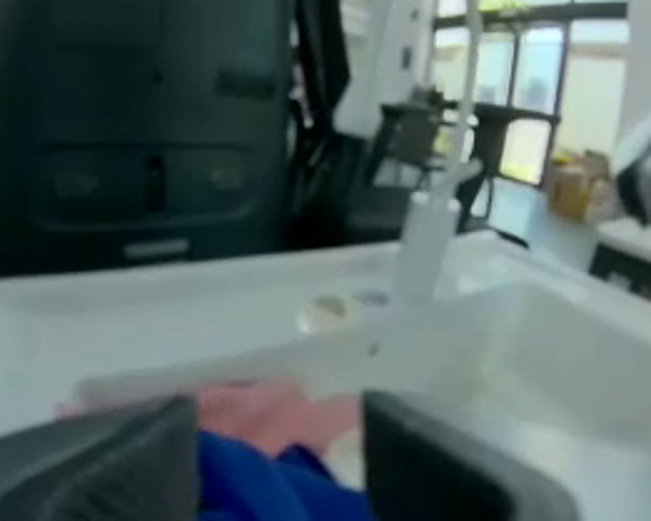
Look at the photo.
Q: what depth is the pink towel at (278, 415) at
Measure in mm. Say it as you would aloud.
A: two hundred seventy-four millimetres
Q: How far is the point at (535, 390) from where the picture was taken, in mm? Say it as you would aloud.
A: four hundred eighty-two millimetres
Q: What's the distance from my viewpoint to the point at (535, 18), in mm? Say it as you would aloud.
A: four thousand two hundred fifty-one millimetres
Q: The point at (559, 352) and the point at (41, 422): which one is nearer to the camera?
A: the point at (41, 422)
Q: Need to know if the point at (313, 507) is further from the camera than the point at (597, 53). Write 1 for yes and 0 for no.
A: 0
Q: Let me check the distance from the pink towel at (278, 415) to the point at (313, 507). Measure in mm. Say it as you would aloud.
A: eighty-three millimetres
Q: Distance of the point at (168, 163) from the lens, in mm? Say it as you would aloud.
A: four hundred ninety-five millimetres
